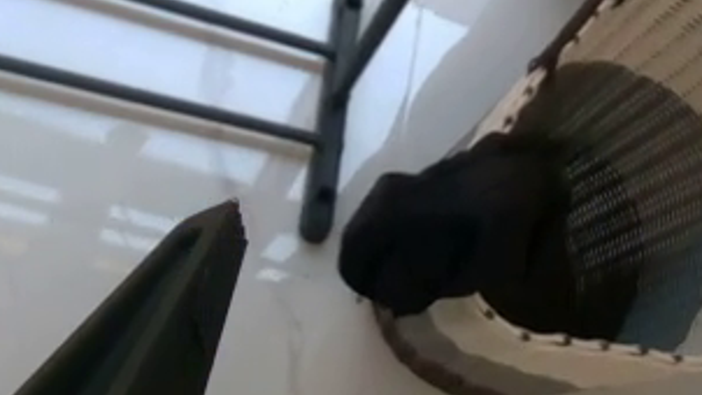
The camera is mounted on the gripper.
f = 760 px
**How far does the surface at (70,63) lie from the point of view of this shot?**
Estimated at 36.4 in.

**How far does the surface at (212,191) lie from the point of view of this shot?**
Estimated at 36.7 in.

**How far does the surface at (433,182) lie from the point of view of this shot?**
Estimated at 21.4 in.

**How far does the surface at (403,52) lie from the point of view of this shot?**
Estimated at 42.5 in.

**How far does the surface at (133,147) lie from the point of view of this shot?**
Estimated at 36.1 in.

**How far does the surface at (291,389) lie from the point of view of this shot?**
Estimated at 34.3 in.

